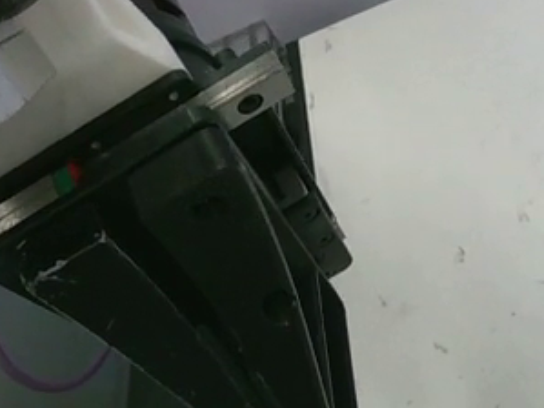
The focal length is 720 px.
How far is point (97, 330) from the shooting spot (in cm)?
15.5

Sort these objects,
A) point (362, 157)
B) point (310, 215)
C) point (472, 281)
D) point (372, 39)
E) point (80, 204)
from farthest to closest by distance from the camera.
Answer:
1. point (372, 39)
2. point (362, 157)
3. point (472, 281)
4. point (310, 215)
5. point (80, 204)

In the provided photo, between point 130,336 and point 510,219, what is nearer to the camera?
point 130,336

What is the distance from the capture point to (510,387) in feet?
1.28

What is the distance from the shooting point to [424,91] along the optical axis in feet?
1.83

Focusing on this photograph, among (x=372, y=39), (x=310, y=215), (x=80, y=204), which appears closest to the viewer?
(x=80, y=204)

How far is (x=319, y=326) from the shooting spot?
180mm

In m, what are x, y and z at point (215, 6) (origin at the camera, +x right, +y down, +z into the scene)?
(-0.058, -0.201, 0.742)

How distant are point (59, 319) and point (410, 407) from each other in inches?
11.98

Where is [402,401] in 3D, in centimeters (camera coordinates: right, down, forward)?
(7.7, 11.6, 41.4)

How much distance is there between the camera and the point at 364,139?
0.55 metres

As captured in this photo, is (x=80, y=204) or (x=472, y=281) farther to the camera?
(x=472, y=281)

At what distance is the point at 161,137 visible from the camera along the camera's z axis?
0.14 meters

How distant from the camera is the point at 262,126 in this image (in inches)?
6.63

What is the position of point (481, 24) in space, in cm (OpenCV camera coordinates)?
(16.4, -14.0, 57.3)

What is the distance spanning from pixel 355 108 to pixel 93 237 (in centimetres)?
45.5

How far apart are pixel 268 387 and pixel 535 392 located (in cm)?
26.9

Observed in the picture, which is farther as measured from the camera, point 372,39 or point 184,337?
point 372,39

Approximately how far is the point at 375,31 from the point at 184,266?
51.1cm

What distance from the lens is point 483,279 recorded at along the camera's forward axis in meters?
0.44

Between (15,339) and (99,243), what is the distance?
49.0cm

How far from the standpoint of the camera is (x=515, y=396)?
15.24 inches

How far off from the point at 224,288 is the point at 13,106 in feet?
0.22
